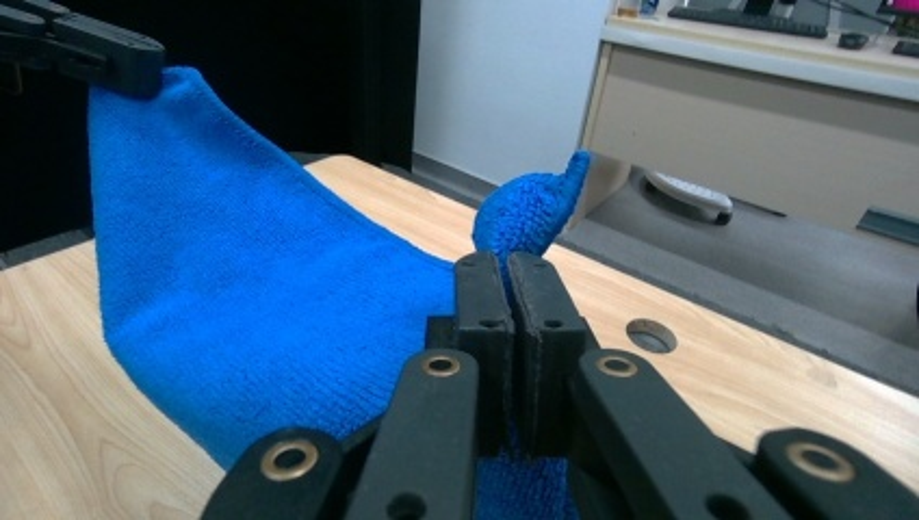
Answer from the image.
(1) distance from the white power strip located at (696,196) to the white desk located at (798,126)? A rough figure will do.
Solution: 0.65 m
